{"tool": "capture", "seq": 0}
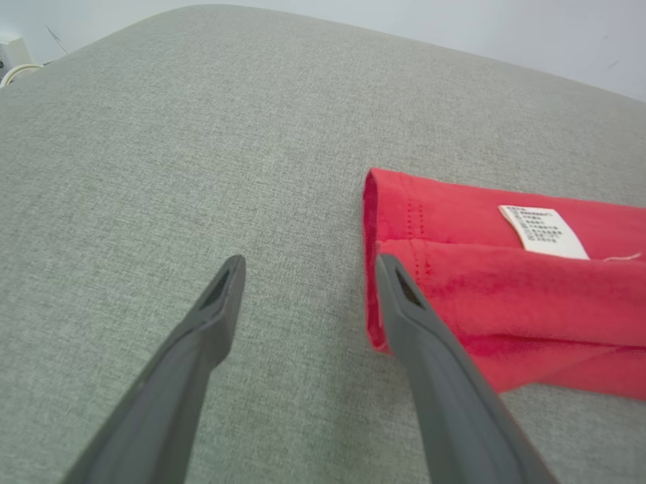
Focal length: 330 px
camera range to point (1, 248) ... 4.9 inches.
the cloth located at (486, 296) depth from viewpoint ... 4.5 inches.
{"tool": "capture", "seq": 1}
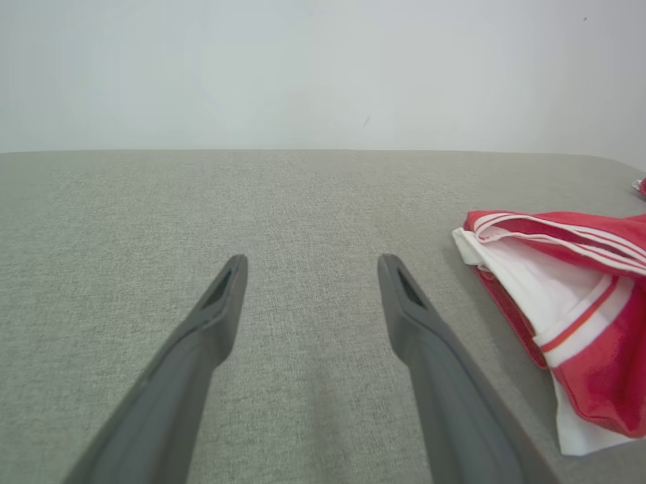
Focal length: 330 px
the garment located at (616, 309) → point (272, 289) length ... 7.5 inches.
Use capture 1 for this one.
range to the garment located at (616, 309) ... 6.9 inches.
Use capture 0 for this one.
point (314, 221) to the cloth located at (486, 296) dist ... 3.0 inches.
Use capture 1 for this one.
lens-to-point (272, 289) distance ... 7.5 inches.
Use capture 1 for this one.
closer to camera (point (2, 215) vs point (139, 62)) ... Point (2, 215).
